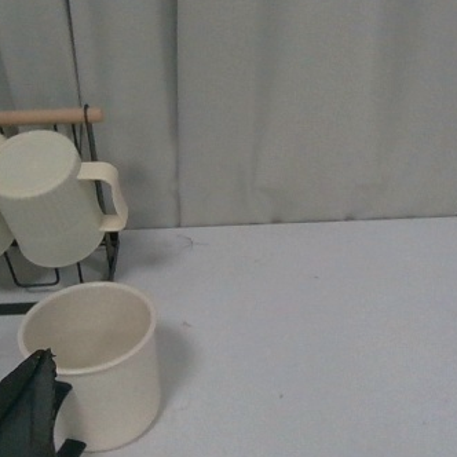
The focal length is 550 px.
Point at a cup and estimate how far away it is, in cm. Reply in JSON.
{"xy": [95, 326], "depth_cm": 43.7}
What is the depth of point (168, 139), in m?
0.576
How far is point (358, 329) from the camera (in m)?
0.495
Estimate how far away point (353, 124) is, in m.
0.574
